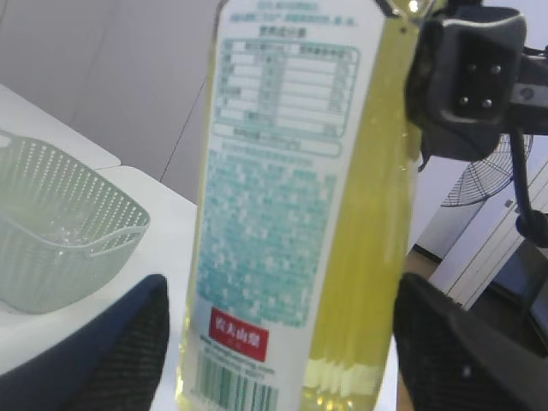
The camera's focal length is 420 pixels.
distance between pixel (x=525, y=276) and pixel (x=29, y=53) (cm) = 288
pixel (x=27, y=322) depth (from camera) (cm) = 39
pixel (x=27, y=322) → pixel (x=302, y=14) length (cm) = 40
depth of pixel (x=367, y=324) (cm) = 12
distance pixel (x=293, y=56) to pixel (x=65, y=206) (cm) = 47
